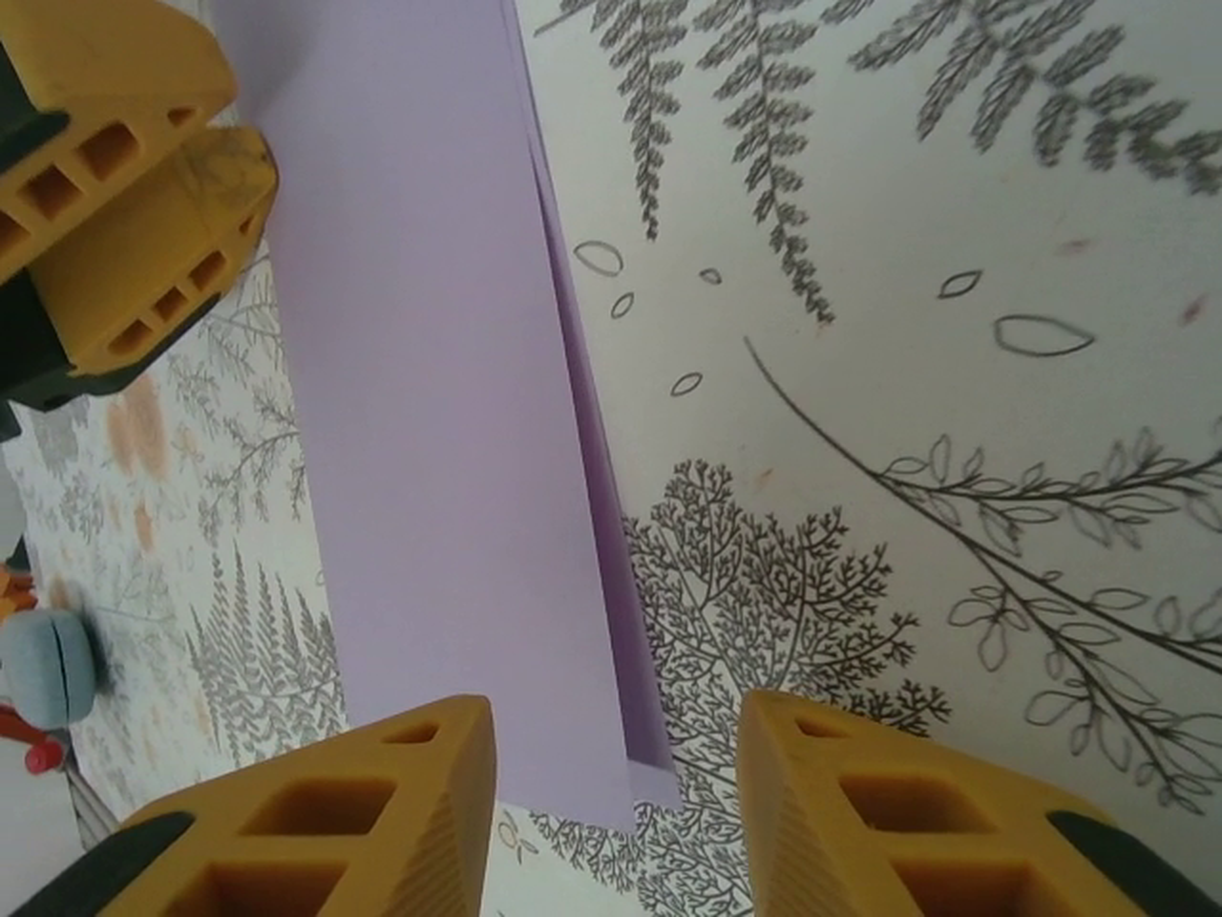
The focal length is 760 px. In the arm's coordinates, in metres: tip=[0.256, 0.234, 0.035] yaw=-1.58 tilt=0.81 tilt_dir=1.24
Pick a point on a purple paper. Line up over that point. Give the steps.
Purple paper: at (409, 243)
Going straight down, the gripper lands at: (720, 670)
Offset right in the image ≈ -0.073 m
Offset up in the image ≈ 0.062 m
Image right, in the arm's axes = (cos(yaw), sin(yaw)) = (cos(-1.58), sin(-1.58)) = (-0.009, -1.000)
Image up, in the arm's axes = (-sin(yaw), cos(yaw)) = (1.000, -0.009)
Move = offset right · image right + offset up · image up = -0.073 · (-0.009, -1.000) + 0.062 · (1.000, -0.009) = (0.063, 0.072) m
Goal = tip + move = (0.256, 0.234) + (0.063, 0.072) = (0.319, 0.306) m
Length of the move = √(0.063² + 0.072²) = 0.096 m
Lined up already (within 0.02 m)? 0.096 ≥ 0.02, so no
